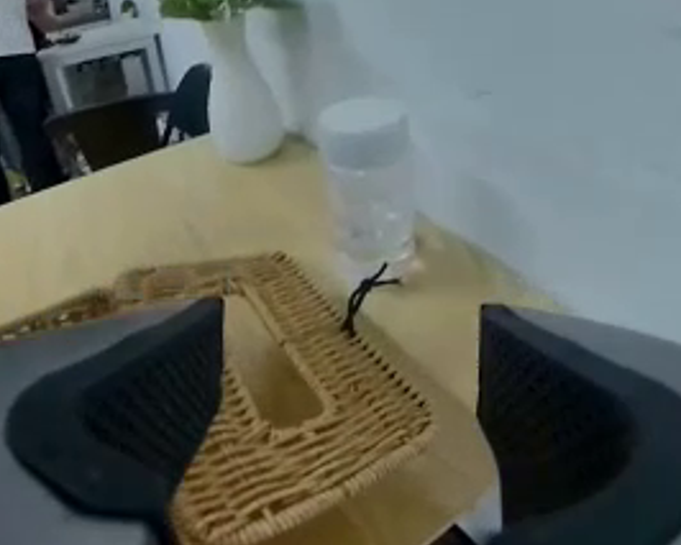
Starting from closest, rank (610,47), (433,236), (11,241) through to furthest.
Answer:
(610,47) < (433,236) < (11,241)

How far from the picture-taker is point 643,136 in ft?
0.577

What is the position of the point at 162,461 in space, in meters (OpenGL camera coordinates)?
(-0.037, -0.043, -0.083)

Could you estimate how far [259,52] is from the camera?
21.93 inches

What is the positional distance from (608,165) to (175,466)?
0.254 meters

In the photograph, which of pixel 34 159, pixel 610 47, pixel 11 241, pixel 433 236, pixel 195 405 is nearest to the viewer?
pixel 195 405

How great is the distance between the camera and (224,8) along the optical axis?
1.176 feet

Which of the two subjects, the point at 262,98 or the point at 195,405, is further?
the point at 262,98

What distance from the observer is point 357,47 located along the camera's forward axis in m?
0.348

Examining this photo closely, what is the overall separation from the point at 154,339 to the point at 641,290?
278 millimetres

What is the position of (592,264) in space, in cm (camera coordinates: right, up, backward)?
(17.7, -0.5, -25.3)

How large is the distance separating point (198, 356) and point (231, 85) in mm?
457

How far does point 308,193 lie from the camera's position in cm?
44.7

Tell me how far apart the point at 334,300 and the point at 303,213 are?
127 mm

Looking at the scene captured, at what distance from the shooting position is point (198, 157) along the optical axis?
21.70 inches

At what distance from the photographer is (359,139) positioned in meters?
0.240

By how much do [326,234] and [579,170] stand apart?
0.241 meters

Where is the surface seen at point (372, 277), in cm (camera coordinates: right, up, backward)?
(2.6, -0.5, -32.5)

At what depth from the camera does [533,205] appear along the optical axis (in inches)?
10.65

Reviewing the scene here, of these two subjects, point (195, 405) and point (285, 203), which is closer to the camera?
point (195, 405)

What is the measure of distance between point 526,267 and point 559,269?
3.2cm

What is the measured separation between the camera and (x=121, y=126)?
1107mm

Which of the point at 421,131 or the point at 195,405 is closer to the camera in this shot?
the point at 195,405
